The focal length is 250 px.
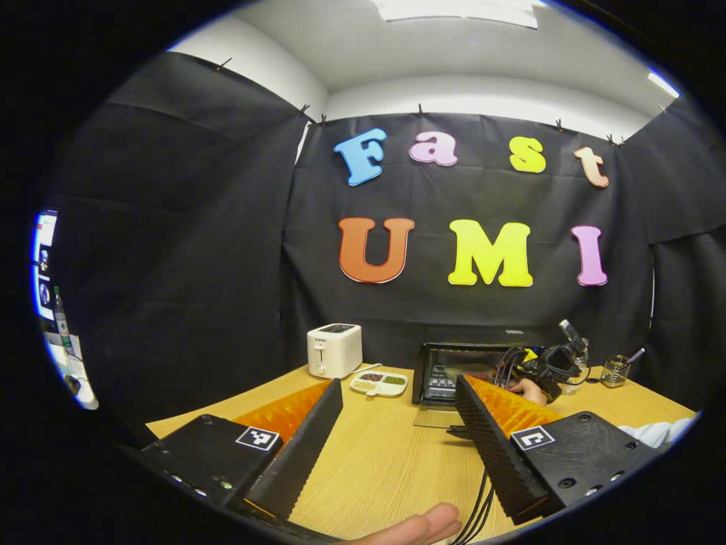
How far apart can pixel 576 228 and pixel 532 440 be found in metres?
1.031

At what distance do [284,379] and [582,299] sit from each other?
43.21 inches

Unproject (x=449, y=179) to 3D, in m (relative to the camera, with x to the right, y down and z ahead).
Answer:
(0.342, -0.439, 0.882)

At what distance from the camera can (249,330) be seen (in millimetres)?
838

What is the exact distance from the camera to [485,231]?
827 millimetres

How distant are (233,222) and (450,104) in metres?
1.246

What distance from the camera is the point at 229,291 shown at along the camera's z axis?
2.544 ft

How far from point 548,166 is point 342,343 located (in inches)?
45.48

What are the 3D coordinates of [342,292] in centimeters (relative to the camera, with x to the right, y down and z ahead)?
(-8.1, 9.0, 95.7)

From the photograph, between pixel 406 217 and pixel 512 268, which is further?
pixel 406 217

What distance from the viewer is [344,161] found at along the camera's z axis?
103.7 cm

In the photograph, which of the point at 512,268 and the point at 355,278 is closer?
the point at 512,268

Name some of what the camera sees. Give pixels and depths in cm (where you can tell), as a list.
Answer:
- small divided dish [378,383]: 59.7 cm
- white toaster [333,350]: 63.4 cm
- table [389,470]
- oven [449,363]

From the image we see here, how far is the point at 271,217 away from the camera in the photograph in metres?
0.914

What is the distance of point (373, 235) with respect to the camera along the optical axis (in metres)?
0.948

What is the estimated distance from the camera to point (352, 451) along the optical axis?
319mm

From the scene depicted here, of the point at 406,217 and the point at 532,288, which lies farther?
the point at 406,217

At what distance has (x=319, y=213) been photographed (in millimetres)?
992
